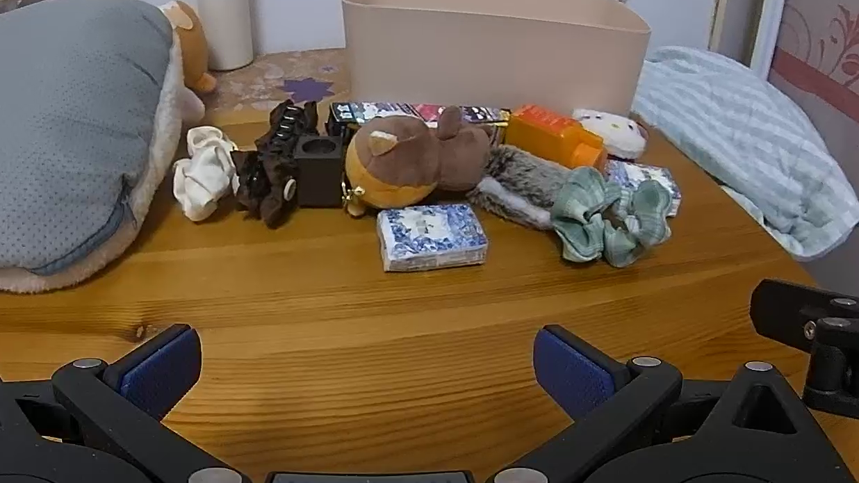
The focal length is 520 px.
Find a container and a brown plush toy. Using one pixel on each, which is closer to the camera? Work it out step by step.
Container: pixel (425, 38), depth ≈ 43.3 cm
Brown plush toy: pixel (398, 160), depth ≈ 33.2 cm
Compare the depths: 33.2 < 43.3
Closer to the camera: brown plush toy
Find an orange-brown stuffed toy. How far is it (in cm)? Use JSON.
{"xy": [194, 28], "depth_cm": 51.5}
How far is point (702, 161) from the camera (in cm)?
52.4
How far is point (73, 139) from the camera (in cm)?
27.8
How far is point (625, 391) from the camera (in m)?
0.082
